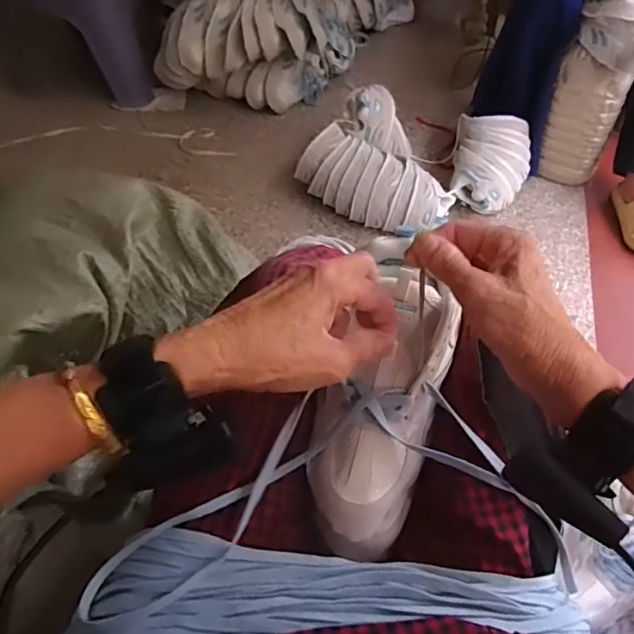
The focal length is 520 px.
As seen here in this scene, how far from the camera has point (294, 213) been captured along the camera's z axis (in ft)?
4.020

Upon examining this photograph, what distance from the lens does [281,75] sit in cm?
141.3

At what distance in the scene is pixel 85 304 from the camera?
75.7cm

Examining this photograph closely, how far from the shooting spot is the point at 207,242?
2.889 ft

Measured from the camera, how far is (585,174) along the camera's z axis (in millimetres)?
1166

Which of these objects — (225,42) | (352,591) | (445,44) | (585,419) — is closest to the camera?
(585,419)

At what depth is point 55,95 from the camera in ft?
6.061

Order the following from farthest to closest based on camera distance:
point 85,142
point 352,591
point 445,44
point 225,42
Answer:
point 445,44 → point 85,142 → point 225,42 → point 352,591

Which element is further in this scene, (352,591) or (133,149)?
(133,149)

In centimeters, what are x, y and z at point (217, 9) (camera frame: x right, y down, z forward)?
(-22.2, -74.1, 132.7)

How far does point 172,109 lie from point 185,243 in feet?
2.671

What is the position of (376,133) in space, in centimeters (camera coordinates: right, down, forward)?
(14.0, -40.5, 115.0)

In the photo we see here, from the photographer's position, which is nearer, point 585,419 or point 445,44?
point 585,419

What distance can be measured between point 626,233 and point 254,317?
3.469 feet

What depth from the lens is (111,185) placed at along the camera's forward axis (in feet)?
2.868

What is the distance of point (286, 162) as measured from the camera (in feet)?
4.270

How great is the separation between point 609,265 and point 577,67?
42.6 cm

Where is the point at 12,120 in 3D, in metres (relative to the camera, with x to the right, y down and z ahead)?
(-0.886, -0.599, 1.810)

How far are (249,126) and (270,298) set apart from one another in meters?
1.209

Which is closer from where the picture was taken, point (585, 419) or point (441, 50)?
point (585, 419)

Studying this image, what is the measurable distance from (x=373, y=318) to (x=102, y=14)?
1.379m

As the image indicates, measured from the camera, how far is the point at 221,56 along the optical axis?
1.360 meters

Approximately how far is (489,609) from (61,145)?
4.812 ft
